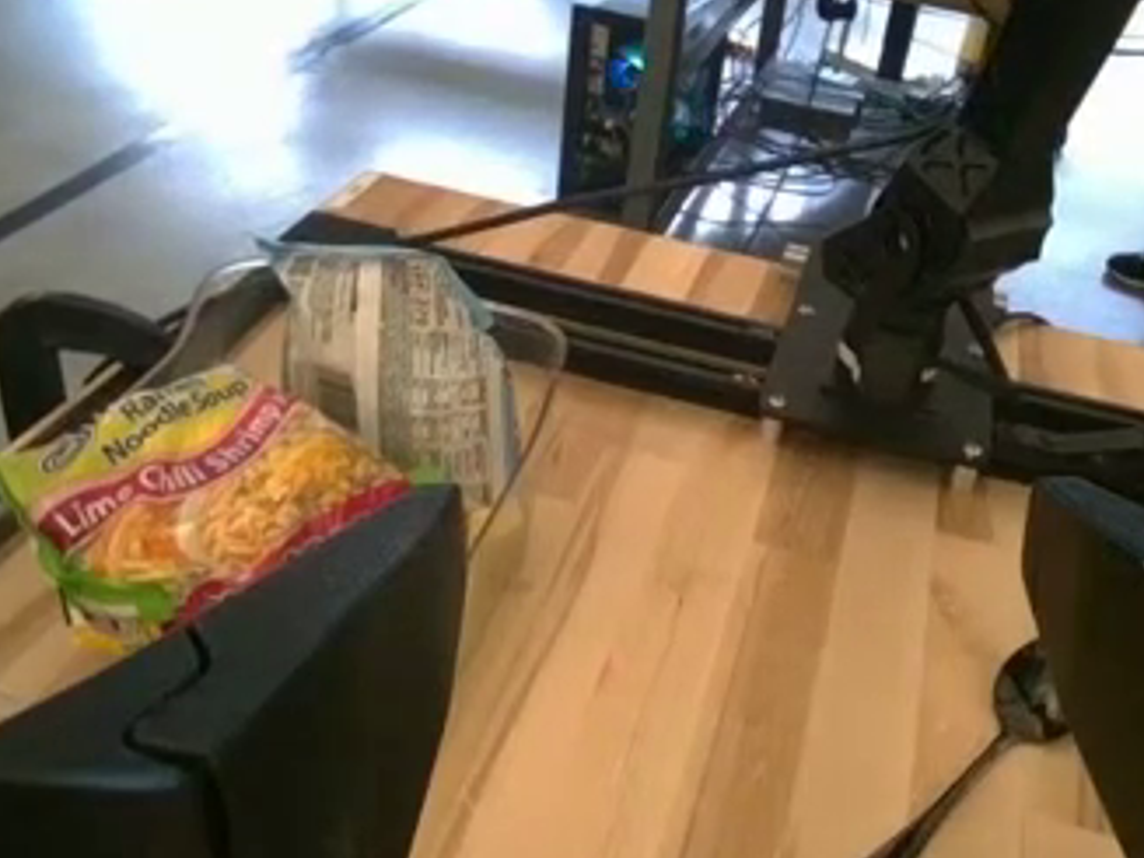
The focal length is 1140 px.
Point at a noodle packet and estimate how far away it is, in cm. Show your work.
Position in the image: (208, 481)
Endpoints: (44, 563), (313, 407)
Apparent size = √((313 - 44)² + (563 - 407)²) = 311 px
Actual size ≈ 11.4 cm
Distance from the camera = focal length × actual size / apparent size = 1140 × 11.4 / 311 = 41.8 cm
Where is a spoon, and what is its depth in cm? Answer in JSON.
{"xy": [1030, 723], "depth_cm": 47.5}
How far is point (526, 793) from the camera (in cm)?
42.5
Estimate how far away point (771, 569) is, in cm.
54.5
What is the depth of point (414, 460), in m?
0.48
